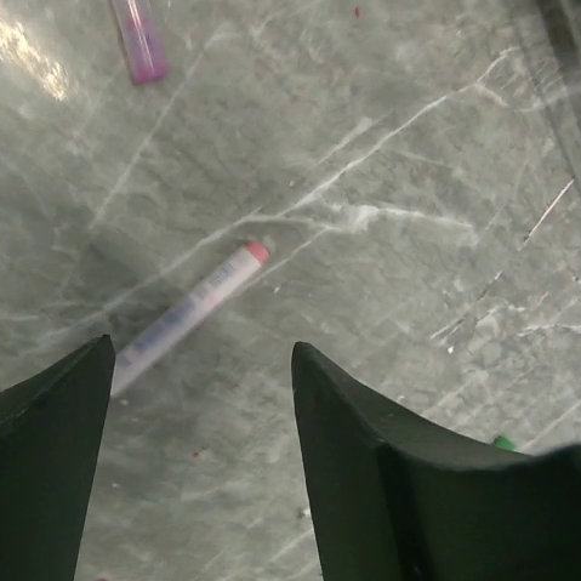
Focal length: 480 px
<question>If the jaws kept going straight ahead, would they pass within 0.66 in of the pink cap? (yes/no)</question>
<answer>no</answer>
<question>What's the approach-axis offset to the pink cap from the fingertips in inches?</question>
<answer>Around 3.0 in to go.</answer>
